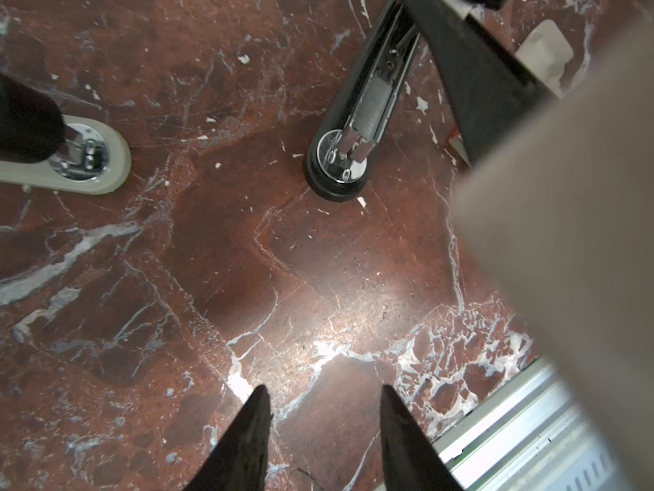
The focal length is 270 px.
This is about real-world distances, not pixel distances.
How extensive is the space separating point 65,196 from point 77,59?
7.1 centimetres

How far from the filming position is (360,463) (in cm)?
20.0

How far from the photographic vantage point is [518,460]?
233 mm

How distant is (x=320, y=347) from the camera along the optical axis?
7.48 inches

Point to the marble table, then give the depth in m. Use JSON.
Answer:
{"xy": [187, 276], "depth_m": 0.167}

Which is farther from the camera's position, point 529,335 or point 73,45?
point 529,335

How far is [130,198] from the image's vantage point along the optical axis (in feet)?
0.519

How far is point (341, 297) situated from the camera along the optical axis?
19.3 cm

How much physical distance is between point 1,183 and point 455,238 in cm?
28.3

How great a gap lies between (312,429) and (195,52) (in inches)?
9.41

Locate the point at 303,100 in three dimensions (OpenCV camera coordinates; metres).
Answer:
(-0.016, -0.090, 0.183)

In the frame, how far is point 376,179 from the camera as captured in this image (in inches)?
7.77

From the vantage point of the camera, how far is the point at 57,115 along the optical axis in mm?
109

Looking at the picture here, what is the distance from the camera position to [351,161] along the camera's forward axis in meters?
0.155

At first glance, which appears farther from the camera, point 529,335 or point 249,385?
point 529,335

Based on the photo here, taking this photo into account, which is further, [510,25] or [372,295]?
[510,25]

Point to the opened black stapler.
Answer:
[357,115]

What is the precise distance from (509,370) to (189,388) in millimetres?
246

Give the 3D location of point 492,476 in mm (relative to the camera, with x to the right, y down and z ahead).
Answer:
(135, 176, 227)
